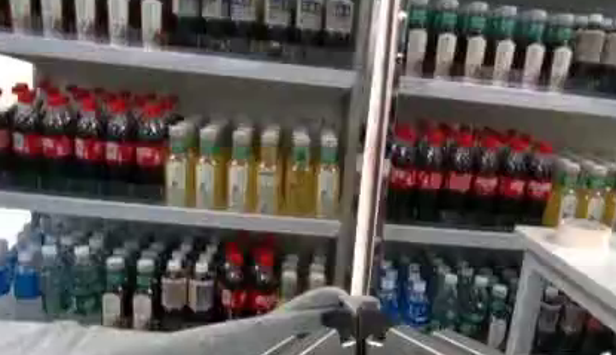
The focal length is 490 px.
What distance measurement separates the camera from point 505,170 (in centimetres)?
121.2

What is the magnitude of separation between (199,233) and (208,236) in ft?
0.098

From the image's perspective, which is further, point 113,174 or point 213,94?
point 213,94

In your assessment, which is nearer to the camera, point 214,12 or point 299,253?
point 214,12

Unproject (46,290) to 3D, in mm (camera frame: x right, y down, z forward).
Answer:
(-637, 277, 1226)

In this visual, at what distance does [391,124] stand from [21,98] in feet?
2.869

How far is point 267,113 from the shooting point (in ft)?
5.031

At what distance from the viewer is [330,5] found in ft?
3.887

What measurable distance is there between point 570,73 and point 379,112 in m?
0.564

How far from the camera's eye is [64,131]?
1198mm

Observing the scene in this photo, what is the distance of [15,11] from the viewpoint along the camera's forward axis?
118.0 cm

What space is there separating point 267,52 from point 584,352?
1.146 meters

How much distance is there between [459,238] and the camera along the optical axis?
3.883ft

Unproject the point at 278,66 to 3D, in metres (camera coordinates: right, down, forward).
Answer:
(-0.065, -0.252, 1.153)

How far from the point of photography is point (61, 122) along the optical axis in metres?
1.200

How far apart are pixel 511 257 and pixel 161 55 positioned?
3.544 ft

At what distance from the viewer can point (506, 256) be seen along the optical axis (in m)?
1.390

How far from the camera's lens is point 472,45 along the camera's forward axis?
46.59 inches

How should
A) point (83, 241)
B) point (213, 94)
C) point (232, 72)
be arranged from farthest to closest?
point (213, 94) → point (83, 241) → point (232, 72)

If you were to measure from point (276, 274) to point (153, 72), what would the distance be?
0.698 metres

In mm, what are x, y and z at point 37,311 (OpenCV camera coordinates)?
(-663, 330, 1230)

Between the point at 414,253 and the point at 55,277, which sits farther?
the point at 414,253

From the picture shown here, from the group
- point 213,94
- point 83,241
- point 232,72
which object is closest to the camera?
point 232,72
